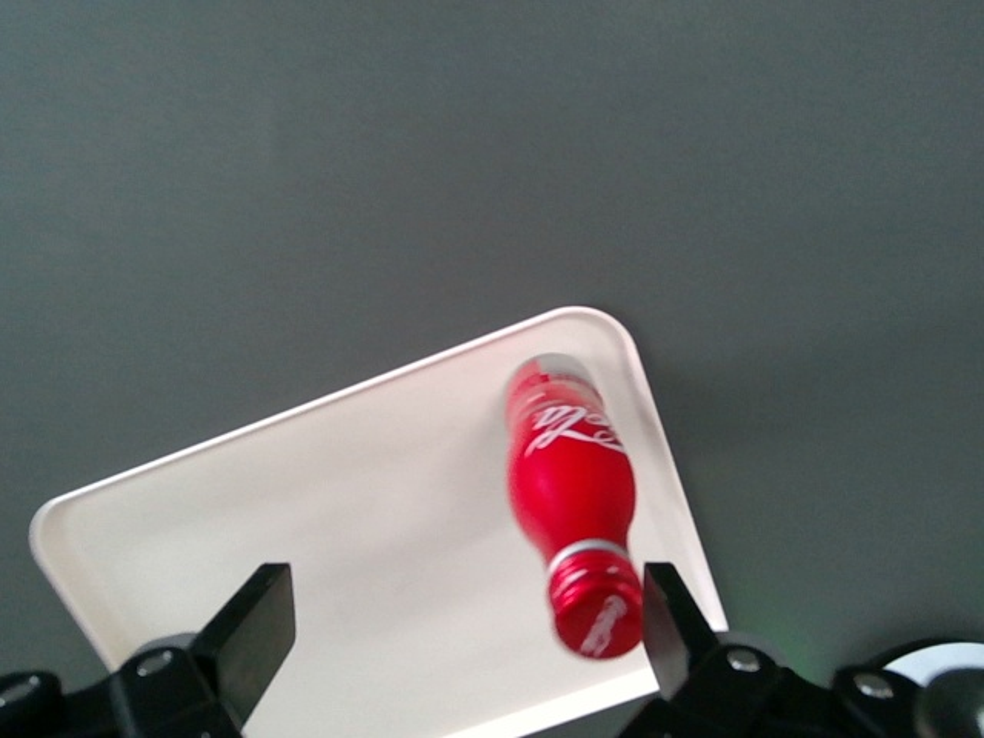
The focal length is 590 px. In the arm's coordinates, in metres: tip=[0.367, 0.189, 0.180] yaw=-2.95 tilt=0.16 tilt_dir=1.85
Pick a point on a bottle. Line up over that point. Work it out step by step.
Bottle: at (572, 483)
Where the gripper would land: (478, 368)
Error right in the image ≈ 0.037 m
Error up in the image ≈ -0.008 m
Image right, in the arm's axes = (cos(yaw), sin(yaw)) = (cos(-2.95), sin(-2.95)) = (-0.982, -0.190)
Image up, in the arm's axes = (-sin(yaw), cos(yaw)) = (0.190, -0.982)
Move = error right × image right + error up × image up = 0.037 × (-0.982, -0.190) + (-0.008) × (0.190, -0.982) = (-0.038, 0.001) m
New position = tip + move = (0.367, 0.189) + (-0.038, 0.001) = (0.329, 0.190) m
Length of the move = √((-0.038)² + 0.001²) = 0.038 m
Lined up to begin with (within 0.02 m)? 0.038 ≥ 0.02, so no
